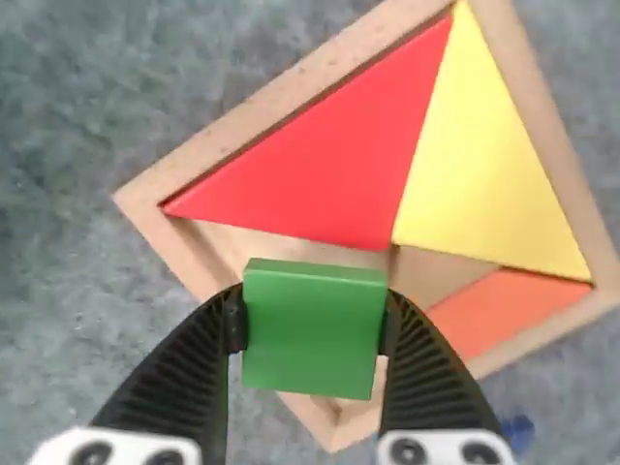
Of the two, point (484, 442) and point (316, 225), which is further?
point (316, 225)

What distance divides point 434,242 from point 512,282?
0.098 ft

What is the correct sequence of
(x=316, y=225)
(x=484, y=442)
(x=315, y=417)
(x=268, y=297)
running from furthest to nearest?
(x=315, y=417) → (x=316, y=225) → (x=268, y=297) → (x=484, y=442)

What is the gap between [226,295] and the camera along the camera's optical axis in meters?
0.113

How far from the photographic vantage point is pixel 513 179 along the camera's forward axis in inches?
5.05

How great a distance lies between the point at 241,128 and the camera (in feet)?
0.403

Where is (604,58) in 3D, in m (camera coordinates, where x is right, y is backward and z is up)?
(0.087, -0.127, 0.049)

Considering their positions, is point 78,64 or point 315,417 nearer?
point 78,64

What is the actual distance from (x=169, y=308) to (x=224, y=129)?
63 mm

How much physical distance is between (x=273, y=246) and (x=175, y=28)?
67 mm

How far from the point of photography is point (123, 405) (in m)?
0.079

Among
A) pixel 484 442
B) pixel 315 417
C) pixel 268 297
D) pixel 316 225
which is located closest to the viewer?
pixel 484 442

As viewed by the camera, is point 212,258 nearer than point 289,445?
Yes

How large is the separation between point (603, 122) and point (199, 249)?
0.420 ft

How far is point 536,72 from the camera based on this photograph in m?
0.119

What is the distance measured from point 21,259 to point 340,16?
121mm

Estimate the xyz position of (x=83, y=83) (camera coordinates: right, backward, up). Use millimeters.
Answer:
(-61, -122, 40)

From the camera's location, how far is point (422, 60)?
117 mm

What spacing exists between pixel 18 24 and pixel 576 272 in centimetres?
17.7

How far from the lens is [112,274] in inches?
5.56

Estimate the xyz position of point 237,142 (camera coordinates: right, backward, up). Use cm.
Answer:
(-1.9, -12.4, 2.4)

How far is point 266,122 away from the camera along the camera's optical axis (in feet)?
0.403

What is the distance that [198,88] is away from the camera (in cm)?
12.5
